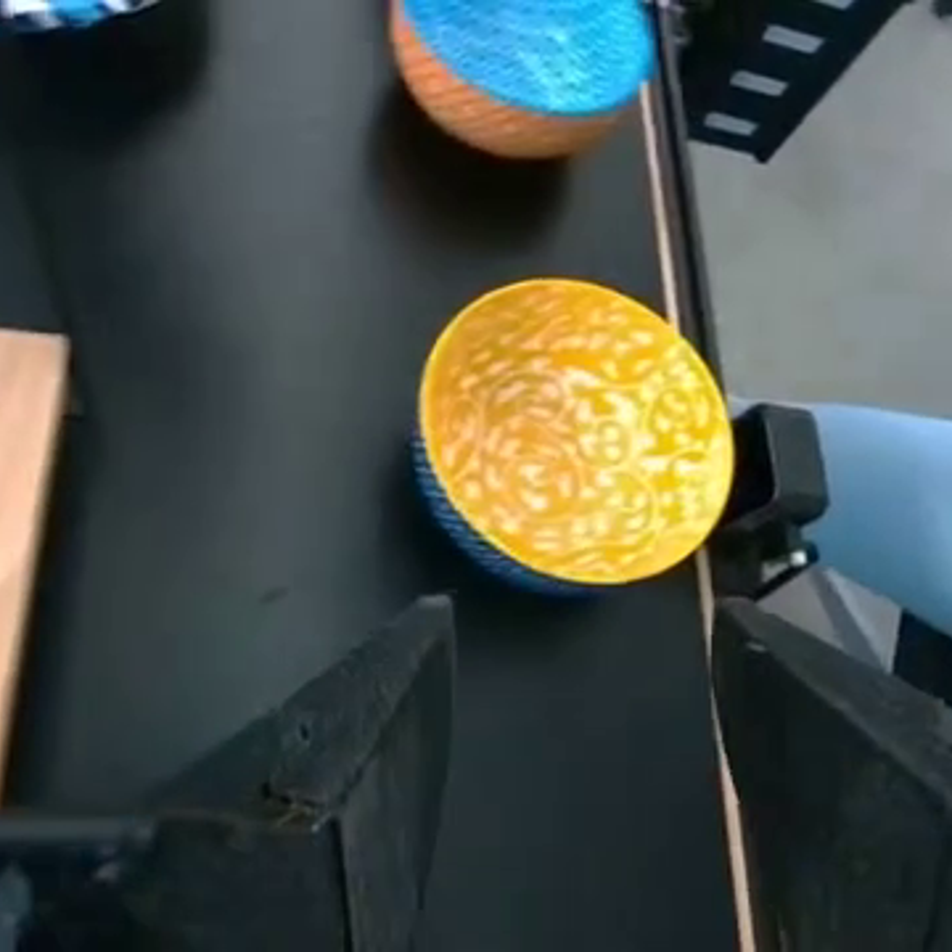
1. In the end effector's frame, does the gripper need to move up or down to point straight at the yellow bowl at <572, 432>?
down
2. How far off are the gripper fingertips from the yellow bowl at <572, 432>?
25.5 centimeters
